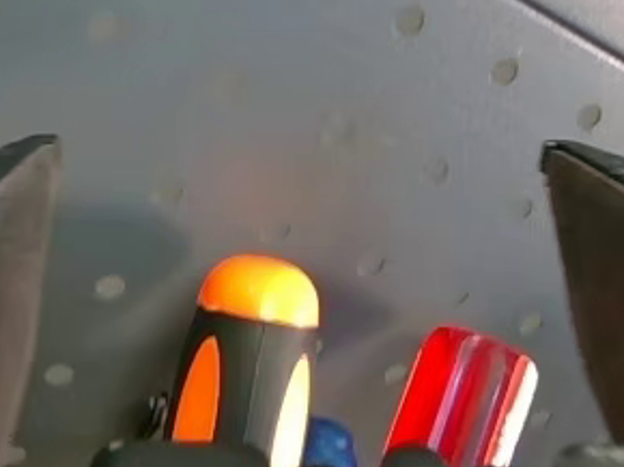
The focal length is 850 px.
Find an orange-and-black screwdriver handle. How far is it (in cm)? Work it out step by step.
Pixel: (248, 338)
Opposite edges: (184, 349), (310, 384)
Size in the image = √((310 - 184)² + (384 - 349)²) = 131 px
Physical size ≈ 2.6 cm
Distance = focal length × physical size / size in the image = 850 × 2.6 / 131 = 16.9 cm
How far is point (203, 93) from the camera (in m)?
0.15
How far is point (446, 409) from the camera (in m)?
0.15
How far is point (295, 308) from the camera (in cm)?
16.6
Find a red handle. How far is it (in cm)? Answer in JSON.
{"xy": [463, 390], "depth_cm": 15.4}
